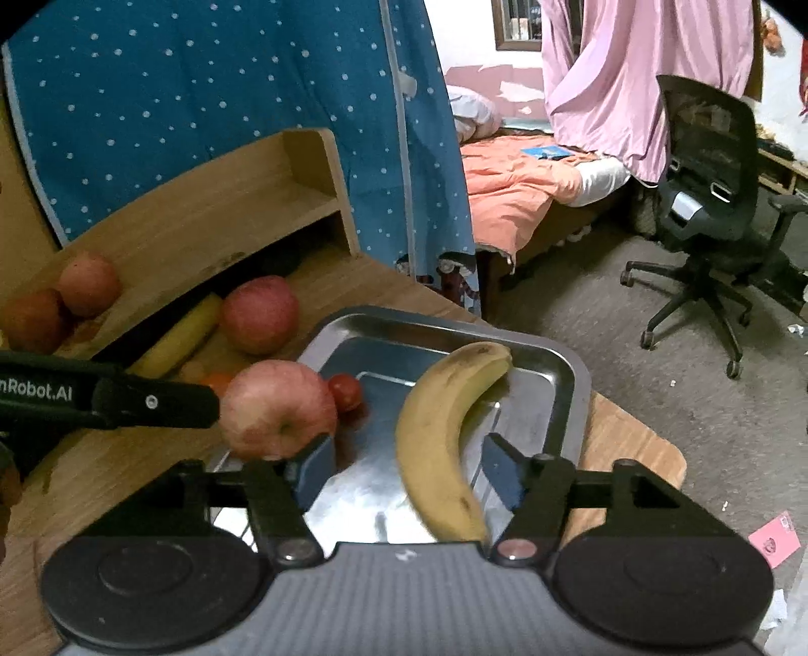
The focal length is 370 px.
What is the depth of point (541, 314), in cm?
132.0
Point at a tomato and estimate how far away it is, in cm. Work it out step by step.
Pixel: (346, 390)
Edge pixels: (339, 373), (353, 409)
Apparent size = sqrt((353 - 339)^2 + (409 - 373)^2) = 39 px
Actual size ≈ 2.4 cm
Depth = focal length * actual size / apparent size = 370 * 2.4 / 39 = 22.8 cm
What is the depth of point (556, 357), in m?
0.226
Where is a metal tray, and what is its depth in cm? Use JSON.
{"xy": [537, 406], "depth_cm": 21.7}
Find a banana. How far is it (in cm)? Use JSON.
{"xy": [195, 326], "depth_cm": 29.8}
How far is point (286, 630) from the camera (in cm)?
3.7
